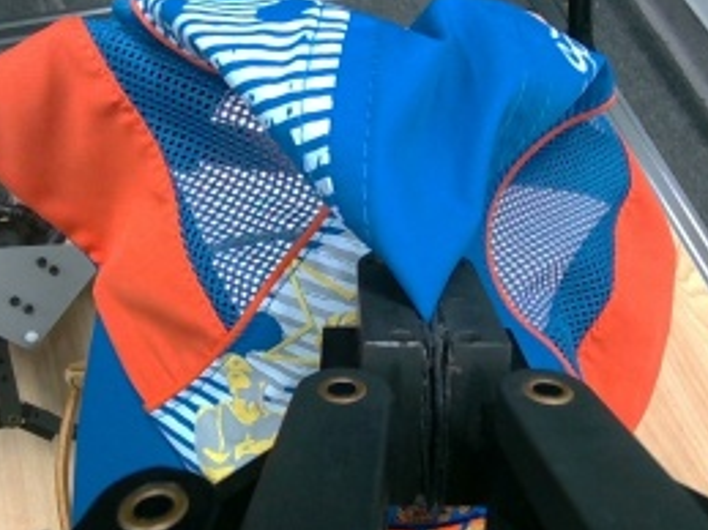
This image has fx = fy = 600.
Depth-wise, which is further back, the surface at (651,340) or the surface at (692,400)? the surface at (692,400)
Depth-wise, which is further back, the surface at (61,468) or the surface at (15,277)? the surface at (61,468)
Depth-wise, which is further back, the surface at (572,249) or the surface at (654,143)? the surface at (654,143)
depth from camera for the surface at (1,45)
Round it. Spell it out. one hundred eighteen centimetres
Distance of the surface at (1,45) relative to the surface at (654,143)? Round it. Spell it out. one hundred forty centimetres
Please compute the straight-line distance between the surface at (692,400) and the surface at (651,340). Round it. Spell it out. thirty-six centimetres
How far does the surface at (15,277) sit from the surface at (572,249)? Round it. Spell it out. twenty-four centimetres
